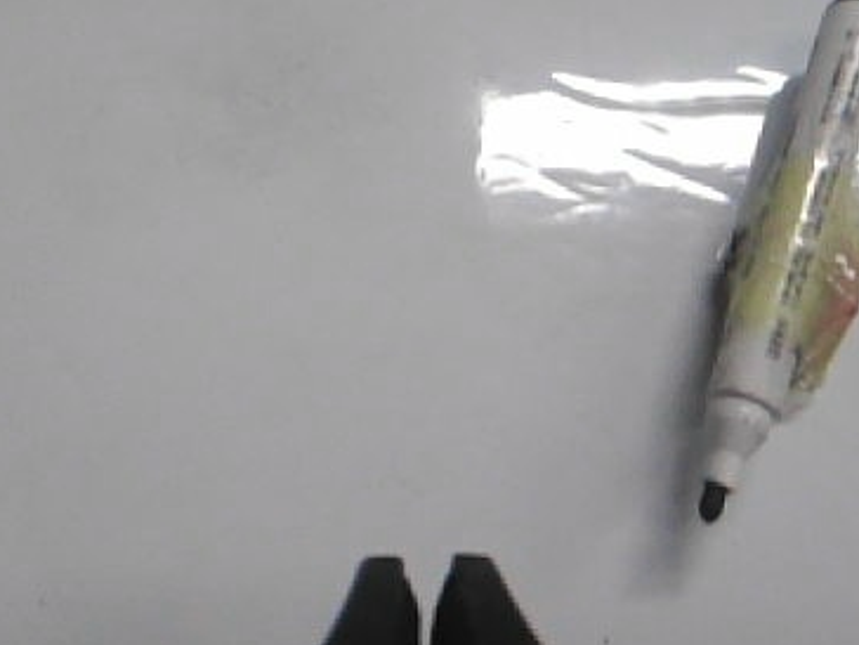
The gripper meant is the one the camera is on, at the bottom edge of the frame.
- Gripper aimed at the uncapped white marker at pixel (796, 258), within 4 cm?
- no
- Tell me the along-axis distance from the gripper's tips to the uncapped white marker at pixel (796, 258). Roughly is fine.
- about 14 cm
